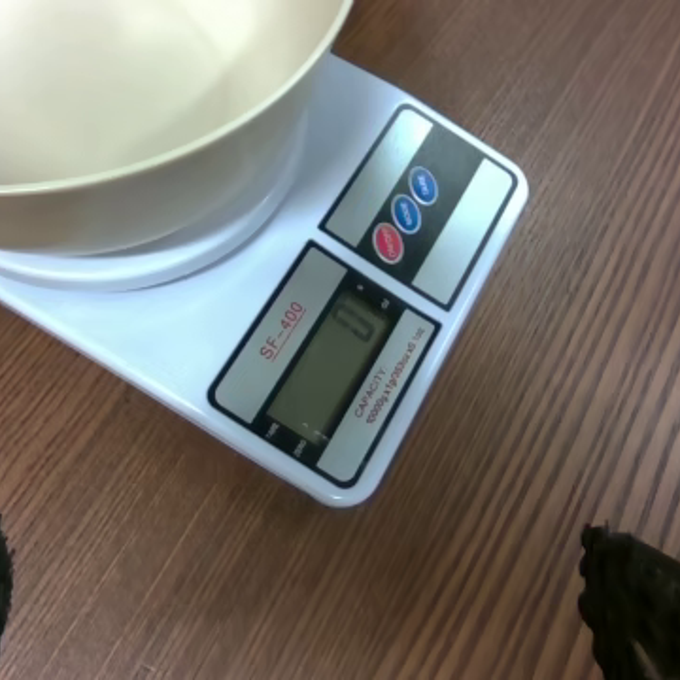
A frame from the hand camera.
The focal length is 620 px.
(1) Does the scale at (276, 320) appear on the left or right relative to the tool tip? Use a full sentence.
Solution: With respect to the fingers, the scale is located on the left.
(2) Checking alignment with the display: does the arm go left or right? Use a full sentence.
Solution: The lateral correction needed for the display is to the right.
(3) gripper pushed 5 cm where it points... still short of the display?
Solution: Yes
(4) How far does the camera sit from the scale? Use a full sentence.
Solution: The estimated depth of the scale from the camera is 20.7 cm.
